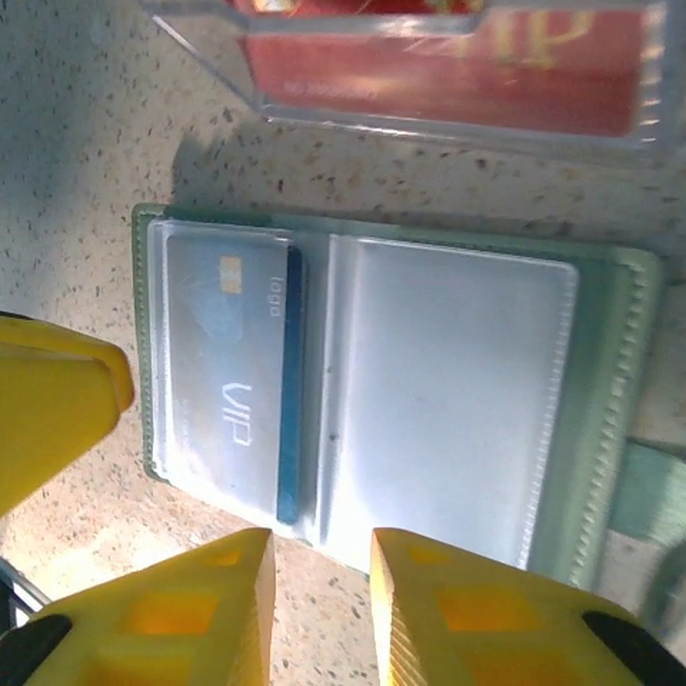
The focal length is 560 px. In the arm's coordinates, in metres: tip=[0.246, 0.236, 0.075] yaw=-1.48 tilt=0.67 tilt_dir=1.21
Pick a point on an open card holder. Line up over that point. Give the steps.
Open card holder: at (448, 400)
Where the gripper would land: (454, 453)
Gap right in the image ≈ -0.003 m
Gap up in the image ≈ 0.013 m
Image right, in the arm's axes = (cos(yaw), sin(yaw)) = (cos(-1.48), sin(-1.48)) = (0.091, -0.996)
Image up, in the arm's axes = (-sin(yaw), cos(yaw)) = (0.996, 0.091)
Move = gap right × image right + gap up × image up = -0.003 × (0.091, -0.996) + 0.013 × (0.996, 0.091) = (0.013, 0.004) m
Goal = tip + move = (0.246, 0.236) + (0.013, 0.004) = (0.259, 0.240) m
Length of the move = √(0.013² + 0.004²) = 0.014 m
Lined up before moving (within 0.02 m)? 0.014 < 0.02, so yes
